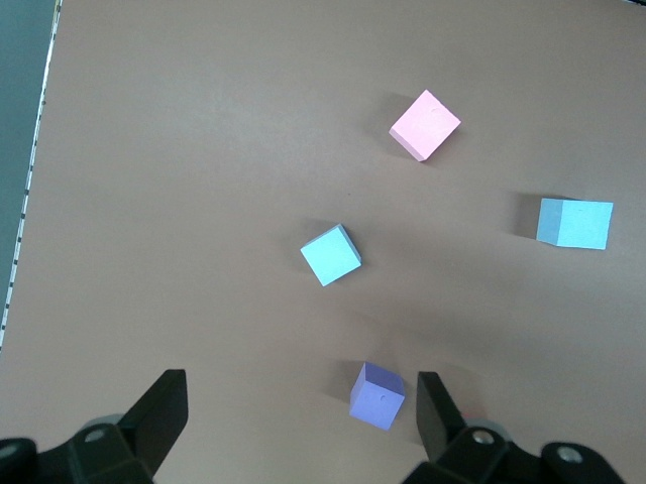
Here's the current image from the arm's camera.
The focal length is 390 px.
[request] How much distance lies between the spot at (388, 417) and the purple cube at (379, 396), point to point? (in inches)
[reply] 1.4
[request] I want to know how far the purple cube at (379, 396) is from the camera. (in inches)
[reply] 21.7
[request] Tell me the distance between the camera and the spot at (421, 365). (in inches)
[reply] 23.6
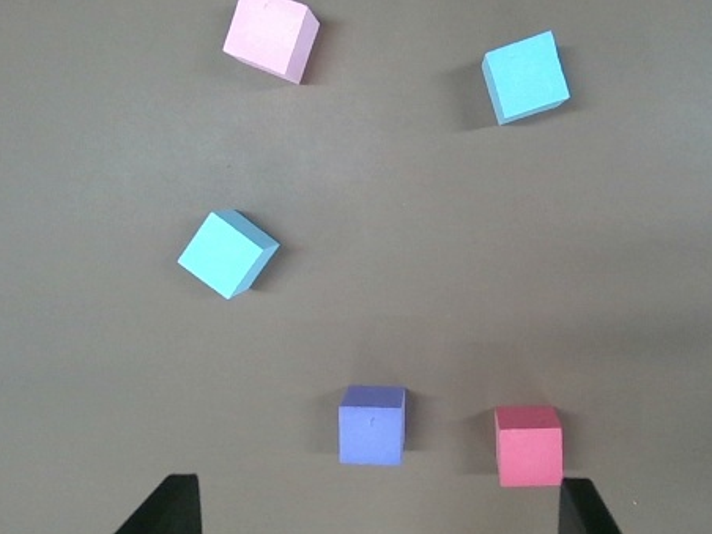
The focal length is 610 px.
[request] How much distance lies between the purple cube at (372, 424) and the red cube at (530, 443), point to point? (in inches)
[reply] 6.0
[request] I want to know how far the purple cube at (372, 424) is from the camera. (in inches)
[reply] 23.2
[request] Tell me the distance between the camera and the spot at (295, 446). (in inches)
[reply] 26.3
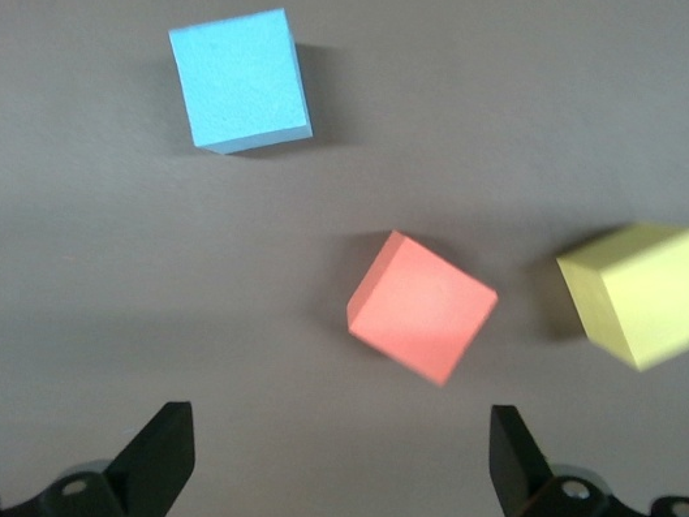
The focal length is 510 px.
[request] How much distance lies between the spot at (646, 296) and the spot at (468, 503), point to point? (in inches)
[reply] 7.6
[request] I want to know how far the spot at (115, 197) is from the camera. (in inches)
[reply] 12.9
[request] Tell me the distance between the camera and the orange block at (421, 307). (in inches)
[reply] 11.1
